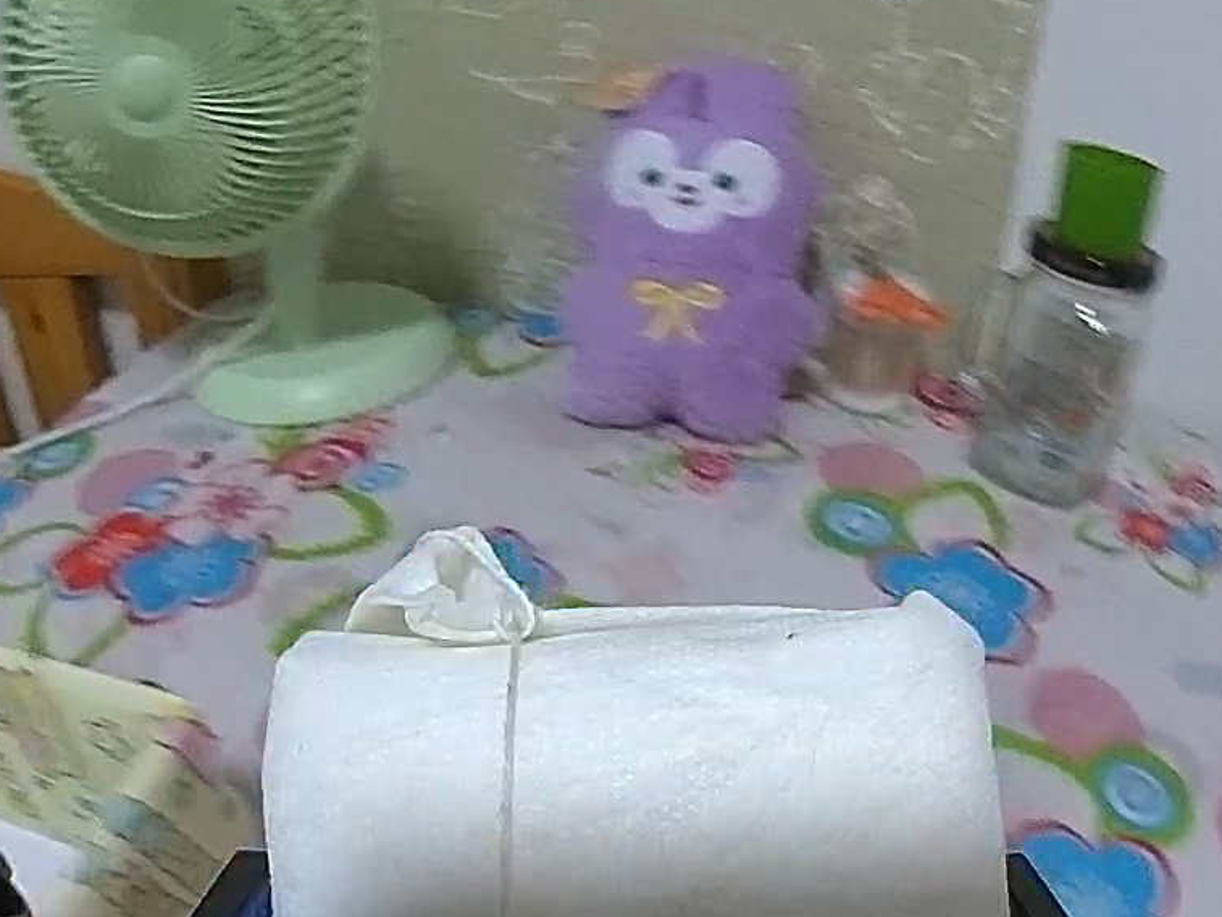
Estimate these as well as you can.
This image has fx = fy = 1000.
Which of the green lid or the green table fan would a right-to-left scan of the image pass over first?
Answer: the green lid
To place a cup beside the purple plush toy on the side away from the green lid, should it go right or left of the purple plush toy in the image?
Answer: left
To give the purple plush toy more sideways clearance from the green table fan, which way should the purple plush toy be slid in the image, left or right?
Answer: right
